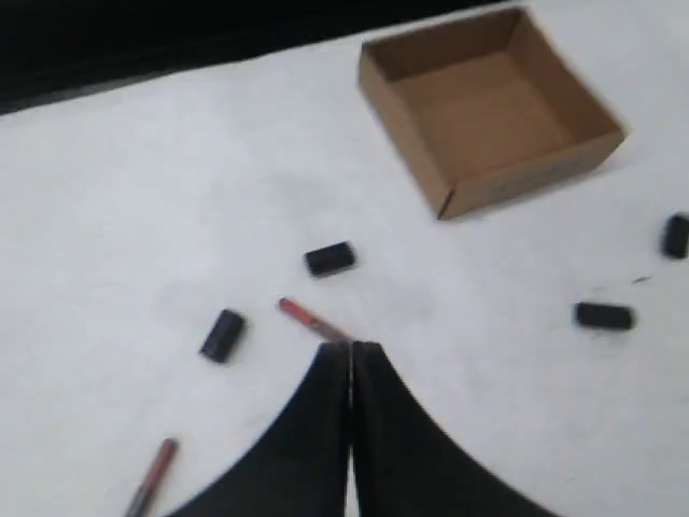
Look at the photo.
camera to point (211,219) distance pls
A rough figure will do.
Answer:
That's 40cm.
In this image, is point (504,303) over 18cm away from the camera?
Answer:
yes
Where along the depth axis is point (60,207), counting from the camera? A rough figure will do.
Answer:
38cm from the camera.
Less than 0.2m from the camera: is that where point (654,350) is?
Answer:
no
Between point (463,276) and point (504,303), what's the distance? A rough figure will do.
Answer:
Around 4cm, point to point.
